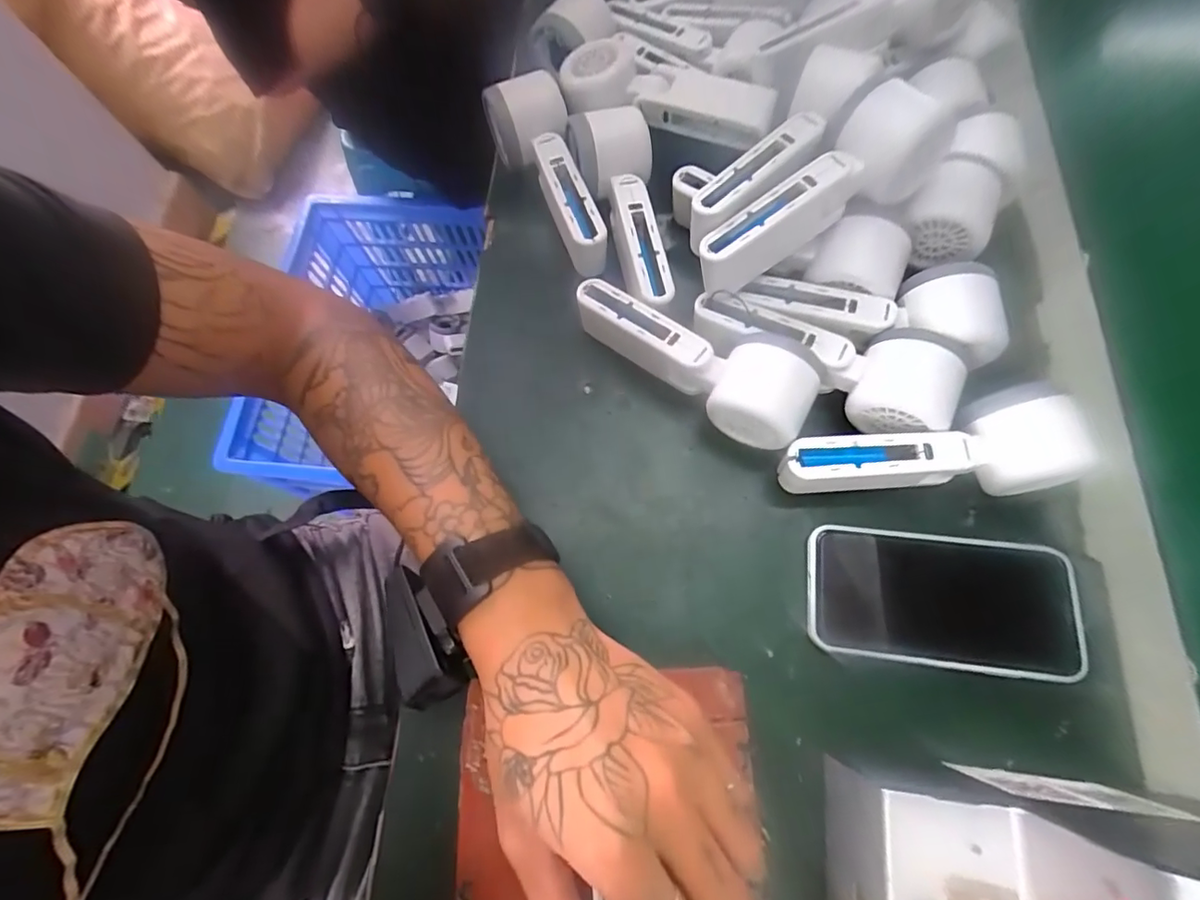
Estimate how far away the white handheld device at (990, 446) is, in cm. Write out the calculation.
Opposite edges: (779, 486), (1087, 425)
Real span ≈ 18.7 cm
Span in pixels = √((1087 - 779)² + (486 - 425)²) = 314 px
Focal length ≈ 540 px
Depth = focal length × real span / span in pixels = 540 × 18.7 / 314 = 32.2 cm
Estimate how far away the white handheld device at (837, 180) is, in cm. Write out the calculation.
Opposite edges: (709, 294), (935, 98)
Real span ≈ 18.6 cm
Span in pixels = √((935 - 709)² + (294 - 98)²) = 299 px
Depth = focal length × real span / span in pixels = 540 × 18.6 / 299 = 33.6 cm
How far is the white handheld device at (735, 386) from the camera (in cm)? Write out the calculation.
Opposite edges: (577, 305), (817, 395)
Real span ≈ 17.1 cm
Span in pixels = √((817 - 577)² + (395 - 305)²) = 256 px
Depth = focal length × real span / span in pixels = 540 × 17.1 / 256 = 36.1 cm
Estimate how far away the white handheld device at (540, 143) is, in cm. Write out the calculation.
Opposite edges: (520, 75), (588, 277)
Real span ≈ 16.1 cm
Span in pixels = √((588 - 520)² + (277 - 75)²) = 213 px
Depth = focal length × real span / span in pixels = 540 × 16.1 / 213 = 40.8 cm
